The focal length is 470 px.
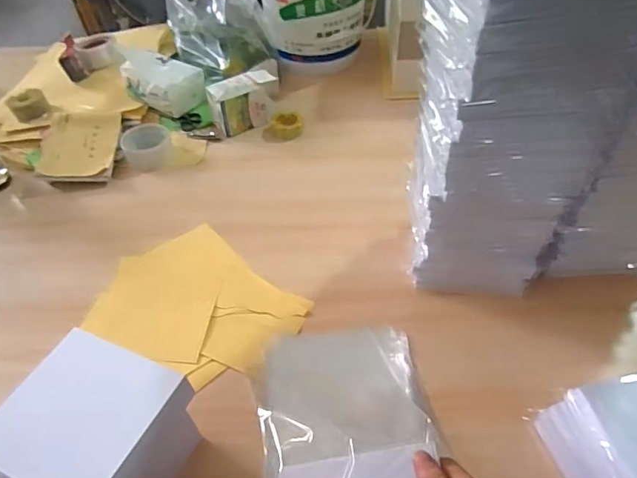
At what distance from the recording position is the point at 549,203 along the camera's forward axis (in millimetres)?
558

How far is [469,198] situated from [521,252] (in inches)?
4.91

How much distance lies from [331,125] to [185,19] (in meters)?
0.423

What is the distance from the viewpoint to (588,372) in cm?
57.9

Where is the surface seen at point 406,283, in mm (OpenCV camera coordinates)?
(130, 68, 693)

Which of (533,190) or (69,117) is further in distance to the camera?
(69,117)

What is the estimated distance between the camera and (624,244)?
0.663 metres

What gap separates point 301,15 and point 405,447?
3.015 ft

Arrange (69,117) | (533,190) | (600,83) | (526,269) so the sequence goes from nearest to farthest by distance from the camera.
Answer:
1. (600,83)
2. (533,190)
3. (526,269)
4. (69,117)

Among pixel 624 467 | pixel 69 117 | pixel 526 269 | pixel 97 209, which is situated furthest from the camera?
pixel 69 117

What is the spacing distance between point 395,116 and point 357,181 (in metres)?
0.185

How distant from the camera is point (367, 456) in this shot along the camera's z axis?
43.5cm

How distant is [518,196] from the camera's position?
1.838 feet

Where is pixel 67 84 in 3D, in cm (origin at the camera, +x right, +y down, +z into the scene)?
(-56.4, -34.3, 112.1)

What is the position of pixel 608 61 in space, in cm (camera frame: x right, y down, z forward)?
(25.8, -15.5, 43.5)

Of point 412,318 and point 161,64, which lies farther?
point 161,64

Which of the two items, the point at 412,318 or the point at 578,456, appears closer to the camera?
the point at 578,456

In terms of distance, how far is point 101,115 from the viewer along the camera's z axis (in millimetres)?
1029

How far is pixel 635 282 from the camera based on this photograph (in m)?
0.676

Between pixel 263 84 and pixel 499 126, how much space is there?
1.996 ft

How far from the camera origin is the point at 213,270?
0.742 meters

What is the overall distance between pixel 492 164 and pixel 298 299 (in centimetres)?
32.7

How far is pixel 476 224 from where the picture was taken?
1.966ft
